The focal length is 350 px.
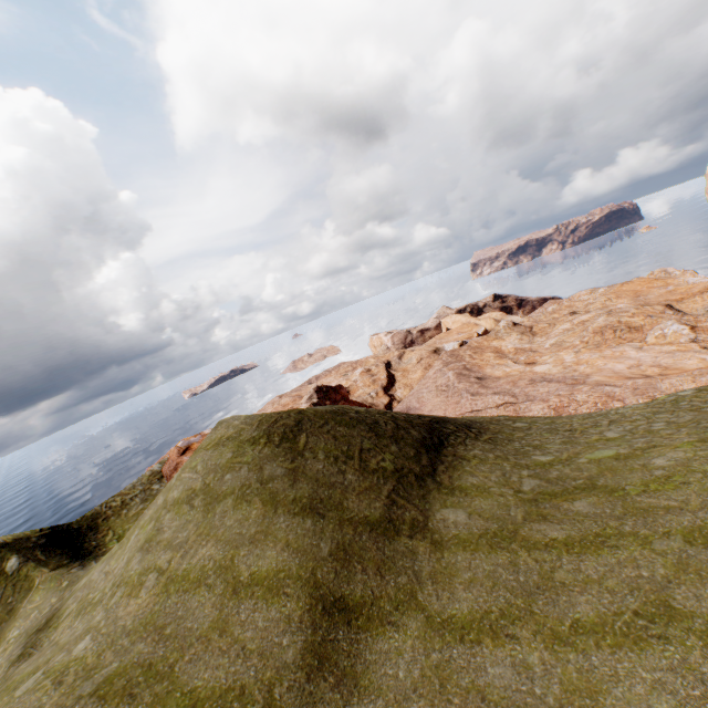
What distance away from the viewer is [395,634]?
9516mm

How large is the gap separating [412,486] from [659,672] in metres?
8.90

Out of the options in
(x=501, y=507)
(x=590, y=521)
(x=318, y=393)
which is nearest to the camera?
(x=590, y=521)

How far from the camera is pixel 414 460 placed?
1684 centimetres

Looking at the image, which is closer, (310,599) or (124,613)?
(310,599)

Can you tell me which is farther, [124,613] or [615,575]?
[124,613]

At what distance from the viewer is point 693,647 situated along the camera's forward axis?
7148mm

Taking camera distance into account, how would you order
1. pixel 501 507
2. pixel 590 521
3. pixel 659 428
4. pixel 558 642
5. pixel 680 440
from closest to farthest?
pixel 558 642 → pixel 590 521 → pixel 501 507 → pixel 680 440 → pixel 659 428

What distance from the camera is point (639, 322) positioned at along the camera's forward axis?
1442 inches

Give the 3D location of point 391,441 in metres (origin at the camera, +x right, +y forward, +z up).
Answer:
(1.89, 18.03, -4.48)

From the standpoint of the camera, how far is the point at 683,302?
38688 millimetres

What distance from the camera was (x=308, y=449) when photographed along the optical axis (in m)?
16.7

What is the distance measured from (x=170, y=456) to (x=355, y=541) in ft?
100

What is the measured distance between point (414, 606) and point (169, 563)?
9205mm

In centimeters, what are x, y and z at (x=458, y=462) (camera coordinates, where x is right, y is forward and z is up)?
(505, 1709, -526)

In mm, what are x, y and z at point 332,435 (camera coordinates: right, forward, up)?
(-1084, 17781, -4084)

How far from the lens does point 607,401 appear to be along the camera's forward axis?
25562mm

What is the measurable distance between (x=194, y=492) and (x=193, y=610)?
17.9ft

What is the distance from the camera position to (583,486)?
45.6ft

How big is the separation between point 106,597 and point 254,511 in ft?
22.2

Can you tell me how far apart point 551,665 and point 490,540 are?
162 inches

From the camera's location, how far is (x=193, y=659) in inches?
377

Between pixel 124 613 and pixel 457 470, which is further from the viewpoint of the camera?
pixel 457 470
